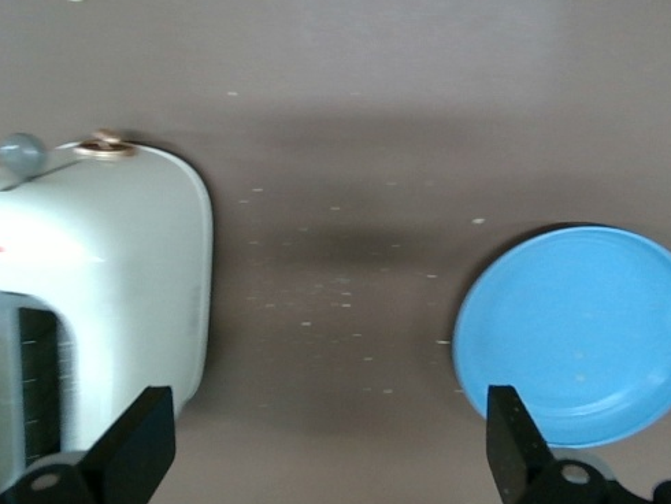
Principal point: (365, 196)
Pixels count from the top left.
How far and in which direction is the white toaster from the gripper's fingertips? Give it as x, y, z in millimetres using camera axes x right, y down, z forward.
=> (-136, -30, 108)
